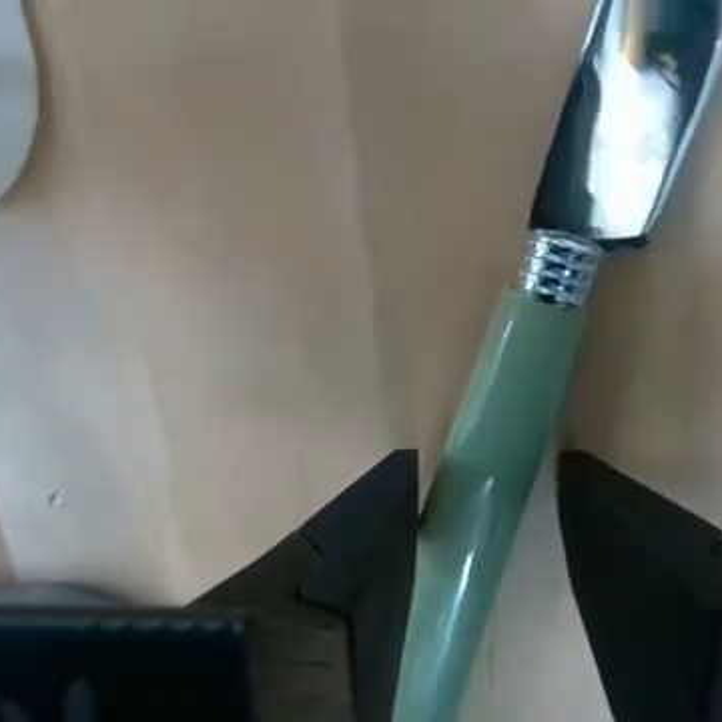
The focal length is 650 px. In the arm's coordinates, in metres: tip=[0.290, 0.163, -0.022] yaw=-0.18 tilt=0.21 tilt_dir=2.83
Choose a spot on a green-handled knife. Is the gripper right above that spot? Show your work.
Green-handled knife: at (658, 43)
Where the gripper would land: (501, 479)
Error right in the picture ≈ 0.019 m
Error up in the picture ≈ 0.063 m
Picture right, in the arm's axes = (cos(yaw), sin(yaw)) = (cos(-0.18), sin(-0.18)) = (0.984, -0.179)
Picture up, in the arm's axes = (-sin(yaw), cos(yaw)) = (0.179, 0.984)
Move = error right × picture right + error up × picture up = 0.019 × (0.984, -0.179) + 0.063 × (0.179, 0.984) = (0.030, 0.059) m
Target = tip + move = (0.290, 0.163) + (0.030, 0.059) = (0.320, 0.222) m
Distance to move = √(0.030² + 0.059²) = 0.066 m
Lined up (within 0.02 m)? 0.066 ≥ 0.02, so no
